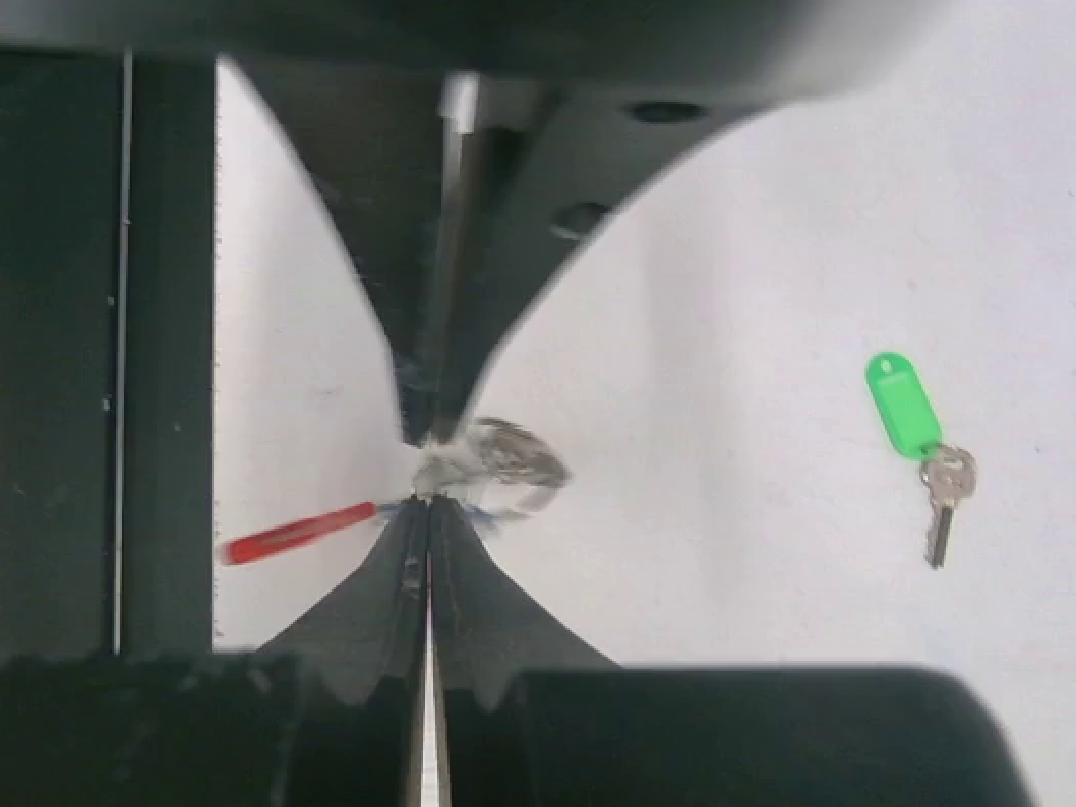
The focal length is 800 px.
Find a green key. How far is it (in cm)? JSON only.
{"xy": [906, 411], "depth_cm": 33.8}
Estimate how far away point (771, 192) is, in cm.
34.9
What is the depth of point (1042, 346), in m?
0.358
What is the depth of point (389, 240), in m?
0.117
